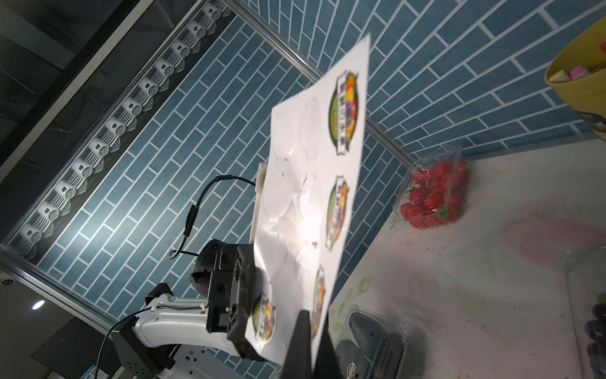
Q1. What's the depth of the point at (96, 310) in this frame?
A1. Somewhere near 66.0 cm.

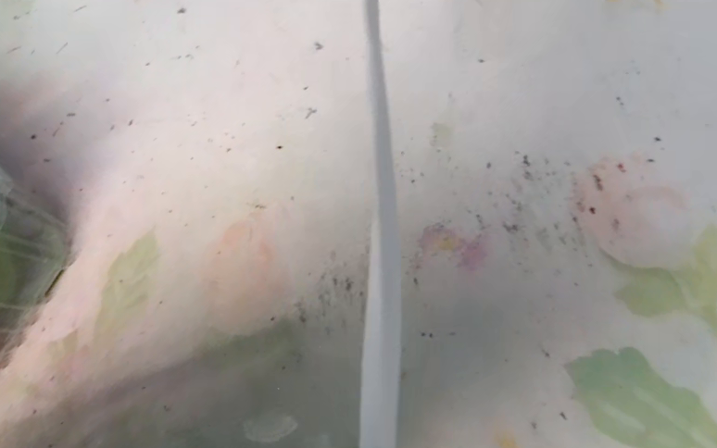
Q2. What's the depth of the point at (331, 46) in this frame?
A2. Somewhere near 29.6 cm.

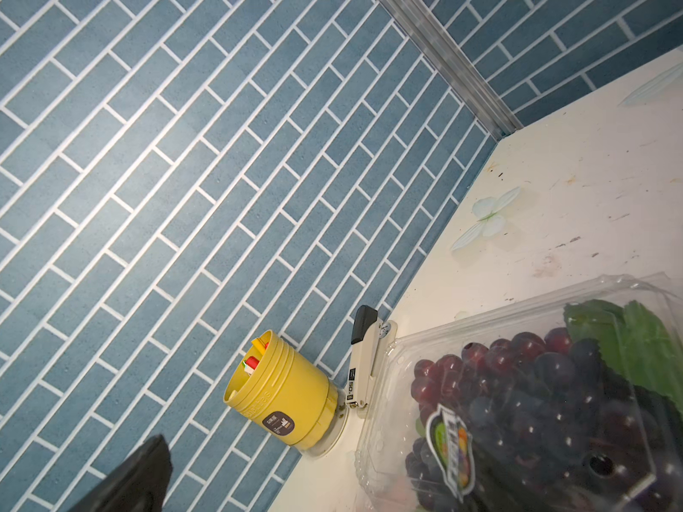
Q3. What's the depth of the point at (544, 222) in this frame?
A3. Somewhere near 37.6 cm.

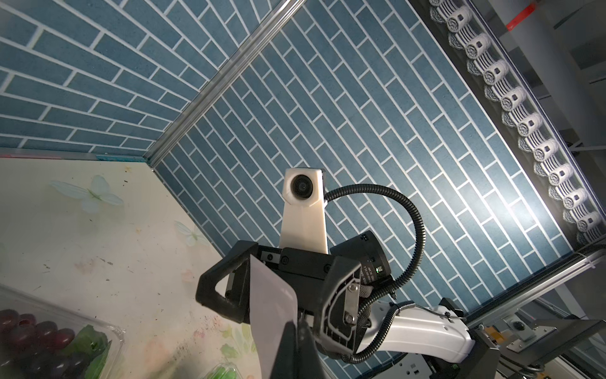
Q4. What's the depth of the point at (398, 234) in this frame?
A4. Somewhere near 65.1 cm.

